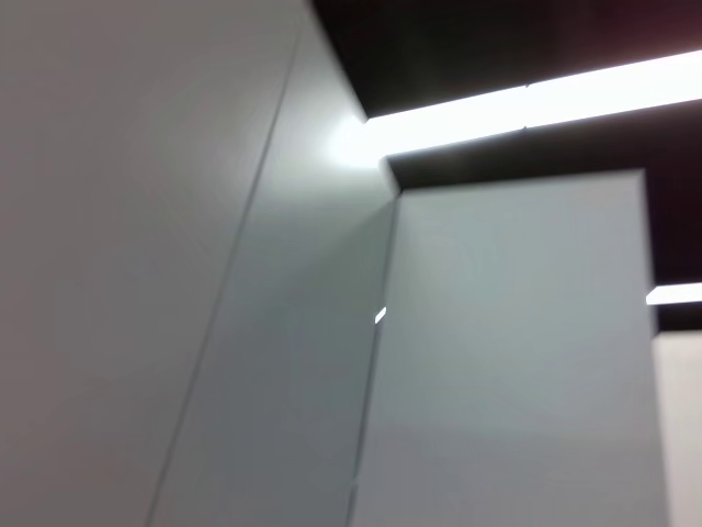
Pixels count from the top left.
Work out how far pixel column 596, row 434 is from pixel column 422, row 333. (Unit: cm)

28.5 centimeters

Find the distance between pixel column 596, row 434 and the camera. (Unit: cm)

86.6 centimeters

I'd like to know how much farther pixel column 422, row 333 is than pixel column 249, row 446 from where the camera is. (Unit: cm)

34.9 centimeters

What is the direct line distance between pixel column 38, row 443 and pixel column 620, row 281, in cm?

78.5 centimeters

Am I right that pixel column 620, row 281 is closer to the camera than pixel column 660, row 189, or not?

yes

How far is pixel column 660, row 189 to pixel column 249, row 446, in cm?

260.7 centimeters

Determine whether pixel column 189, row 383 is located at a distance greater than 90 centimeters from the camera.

no

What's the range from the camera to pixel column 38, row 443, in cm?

44.5 centimeters

